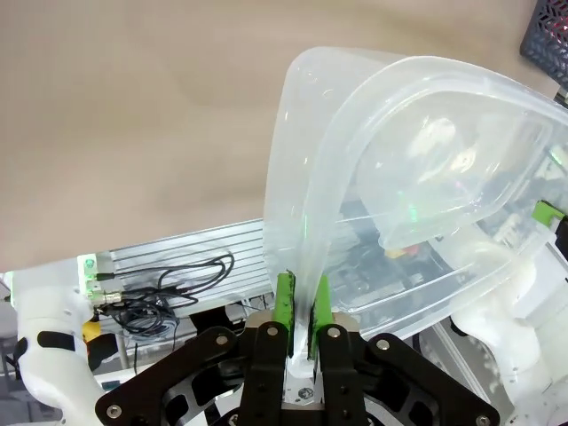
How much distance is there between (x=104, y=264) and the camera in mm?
510

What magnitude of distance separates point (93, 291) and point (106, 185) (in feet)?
0.999

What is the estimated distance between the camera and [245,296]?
849 mm

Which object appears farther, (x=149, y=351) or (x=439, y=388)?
(x=149, y=351)

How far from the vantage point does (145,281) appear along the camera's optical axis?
60.3cm

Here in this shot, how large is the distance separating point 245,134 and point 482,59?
0.344 m

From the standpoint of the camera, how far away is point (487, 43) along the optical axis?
1.077 ft

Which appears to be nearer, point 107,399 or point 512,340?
point 107,399

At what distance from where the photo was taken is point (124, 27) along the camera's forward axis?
0.181 meters

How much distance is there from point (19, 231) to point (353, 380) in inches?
13.40

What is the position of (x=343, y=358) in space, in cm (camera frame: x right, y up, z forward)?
(1.9, -4.5, 9.5)

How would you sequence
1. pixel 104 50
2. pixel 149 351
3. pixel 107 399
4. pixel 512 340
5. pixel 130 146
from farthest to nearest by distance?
pixel 149 351
pixel 512 340
pixel 130 146
pixel 104 50
pixel 107 399

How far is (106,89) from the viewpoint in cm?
20.8

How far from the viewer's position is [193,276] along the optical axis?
26.72 inches

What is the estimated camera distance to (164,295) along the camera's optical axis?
0.638m

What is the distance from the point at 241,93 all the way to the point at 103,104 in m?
0.119

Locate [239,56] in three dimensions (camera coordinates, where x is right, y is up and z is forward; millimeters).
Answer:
(-37, 131, 238)
